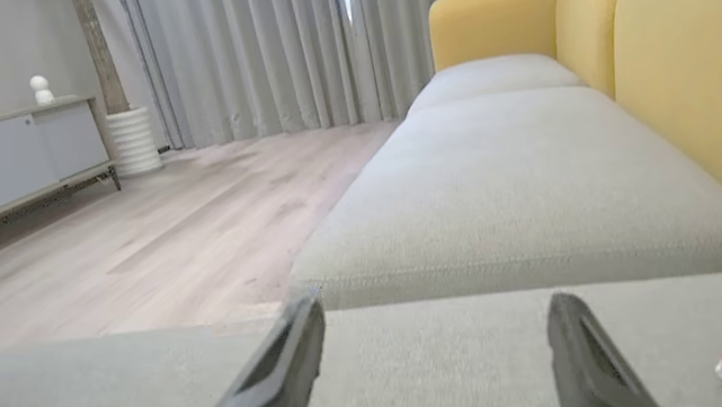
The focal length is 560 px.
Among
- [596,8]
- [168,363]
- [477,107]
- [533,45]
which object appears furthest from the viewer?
[533,45]

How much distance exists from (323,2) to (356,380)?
354.5 cm

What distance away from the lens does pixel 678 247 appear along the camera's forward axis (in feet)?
1.800

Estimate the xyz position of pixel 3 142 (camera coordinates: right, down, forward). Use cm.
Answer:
(-142.0, -23.3, 242.4)

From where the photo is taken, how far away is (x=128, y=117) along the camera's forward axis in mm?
3261

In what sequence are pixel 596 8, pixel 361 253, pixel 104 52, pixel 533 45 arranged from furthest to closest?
pixel 104 52 > pixel 533 45 > pixel 596 8 > pixel 361 253

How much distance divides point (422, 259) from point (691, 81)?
1.869 feet

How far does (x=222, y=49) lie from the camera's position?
3.842m

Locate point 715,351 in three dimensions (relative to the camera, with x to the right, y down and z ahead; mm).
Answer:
(207, 85, 295)

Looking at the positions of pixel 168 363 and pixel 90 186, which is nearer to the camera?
pixel 168 363

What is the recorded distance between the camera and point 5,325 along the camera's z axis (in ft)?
5.217

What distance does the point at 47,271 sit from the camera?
6.486 ft

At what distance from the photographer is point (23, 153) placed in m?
2.511

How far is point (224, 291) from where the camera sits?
4.949 ft

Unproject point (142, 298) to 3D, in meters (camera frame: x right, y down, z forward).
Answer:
(-0.594, 0.263, 1.579)

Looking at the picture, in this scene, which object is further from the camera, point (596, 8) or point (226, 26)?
point (226, 26)

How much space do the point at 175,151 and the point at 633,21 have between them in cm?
336.9

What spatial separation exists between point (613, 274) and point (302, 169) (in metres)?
2.248

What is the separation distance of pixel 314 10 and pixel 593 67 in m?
2.377

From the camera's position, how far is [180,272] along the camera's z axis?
5.621ft

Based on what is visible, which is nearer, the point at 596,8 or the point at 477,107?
the point at 477,107

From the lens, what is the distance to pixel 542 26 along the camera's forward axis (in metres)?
2.551

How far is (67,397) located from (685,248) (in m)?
0.571
